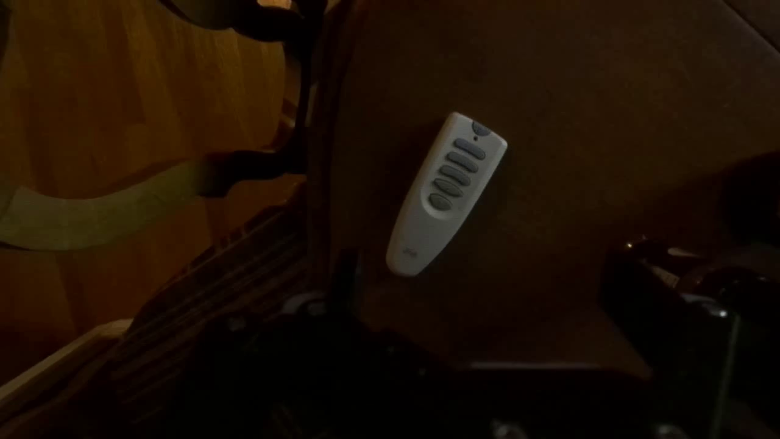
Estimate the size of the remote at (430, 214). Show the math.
True span ≈ 13.0 cm
Edge pixels: (397, 274), (481, 124)
Span in the image = √((481 − 397)² + (274 − 124)²) = 172 px
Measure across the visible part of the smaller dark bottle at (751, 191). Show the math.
True span ≈ 6.3 cm
Edge pixels: (751, 158), (751, 239)
Span in the image = 239 − 158 = 81 px
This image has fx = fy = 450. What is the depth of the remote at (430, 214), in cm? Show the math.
Distance from the camera = focal length × true span / span in the image = 450 × 13.0 / 172 = 34.0 cm
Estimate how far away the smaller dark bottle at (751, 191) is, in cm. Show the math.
Distance from the camera = focal length × true span / span in the image = 450 × 6.3 / 81 = 35.0 cm
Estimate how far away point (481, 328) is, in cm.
38.4
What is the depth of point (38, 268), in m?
1.195
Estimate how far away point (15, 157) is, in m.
1.089
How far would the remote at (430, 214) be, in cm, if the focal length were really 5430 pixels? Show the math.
Distance from the camera = focal length × true span / span in the image = 5430 × 13.0 / 172 = 410.4 cm
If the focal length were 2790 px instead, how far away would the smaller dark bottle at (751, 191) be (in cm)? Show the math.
Distance from the camera = focal length × true span / span in the image = 2790 × 6.3 / 81 = 217.0 cm
